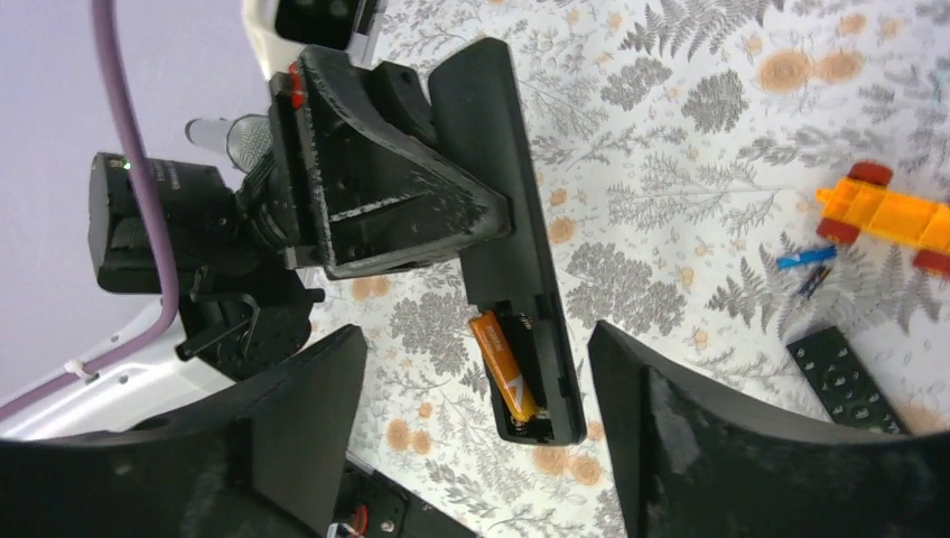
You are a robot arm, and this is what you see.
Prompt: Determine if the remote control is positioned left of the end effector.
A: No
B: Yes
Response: A: No

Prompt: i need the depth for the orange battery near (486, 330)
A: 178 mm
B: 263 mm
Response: A: 178 mm

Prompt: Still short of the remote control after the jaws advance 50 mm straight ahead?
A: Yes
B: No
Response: A: Yes

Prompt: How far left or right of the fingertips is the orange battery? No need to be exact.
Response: Right by 3 mm.

